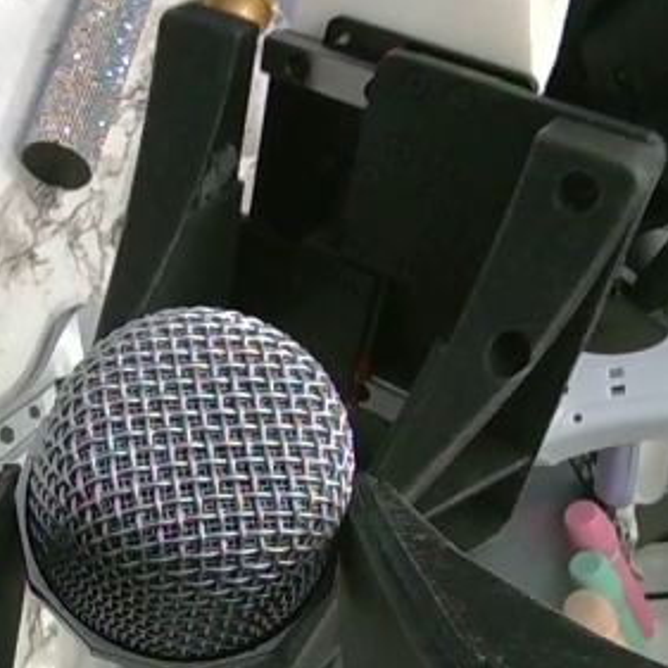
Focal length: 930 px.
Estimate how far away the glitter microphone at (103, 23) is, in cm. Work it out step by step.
True size ≈ 3.9 cm
Edge pixels: (74, 14), (139, 36)
Apparent size = √((139 - 74)² + (36 - 14)²) = 69 px
Depth = focal length · true size / apparent size = 930 · 3.9 / 69 = 52.6 cm
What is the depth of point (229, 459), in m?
0.113
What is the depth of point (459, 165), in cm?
19.4
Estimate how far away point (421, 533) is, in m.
0.114
